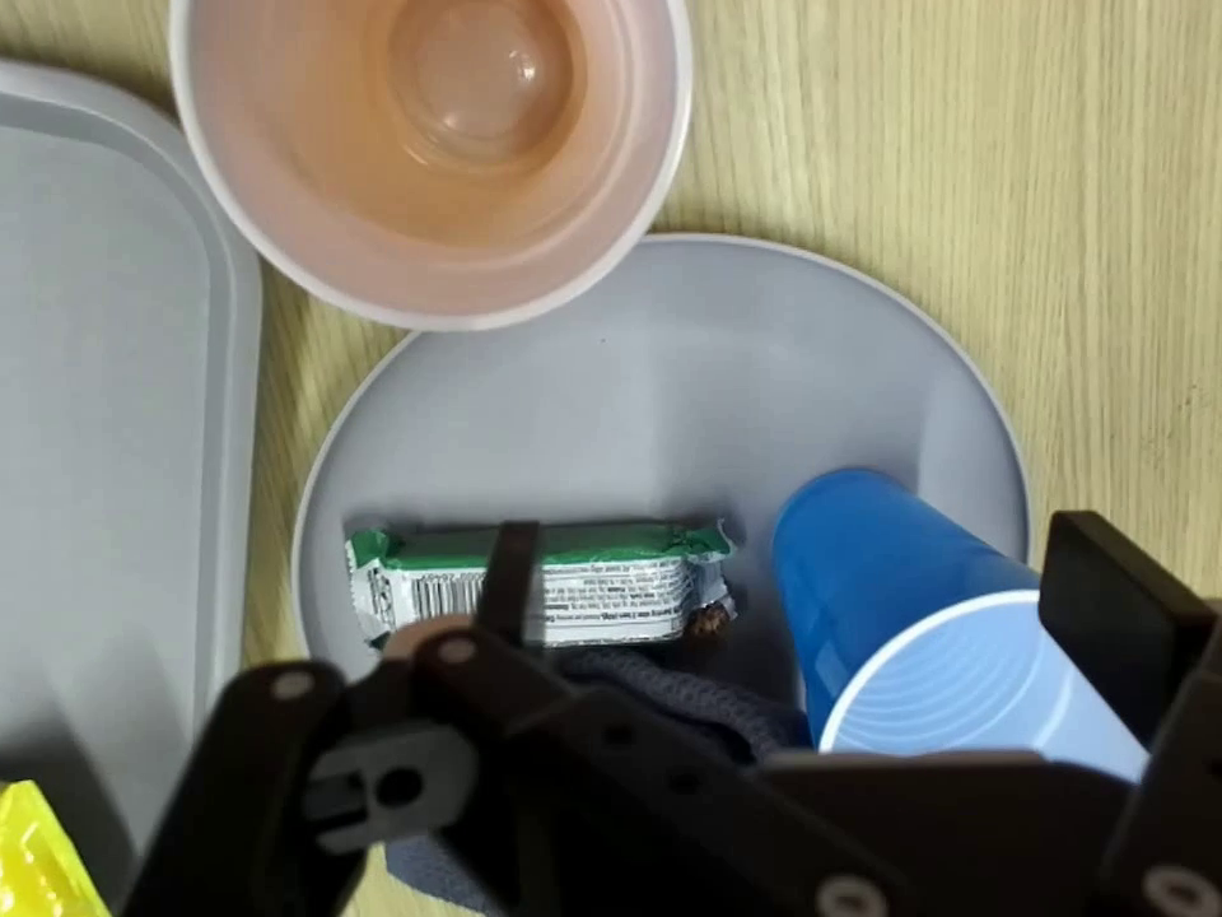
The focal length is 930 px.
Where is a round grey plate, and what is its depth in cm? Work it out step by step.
Pixel: (686, 383)
Endpoints: (321, 445), (1023, 478)
Span in pixels = sqrt((1023 - 321)^2 + (478 - 445)^2) = 703 px
True span: about 24.1 cm
Distance = focal length * true span / span in pixels = 930 * 24.1 / 703 = 31.9 cm
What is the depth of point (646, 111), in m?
0.189
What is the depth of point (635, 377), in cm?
31.6
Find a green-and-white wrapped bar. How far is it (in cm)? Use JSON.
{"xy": [612, 592], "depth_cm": 31.7}
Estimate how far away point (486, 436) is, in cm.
31.9
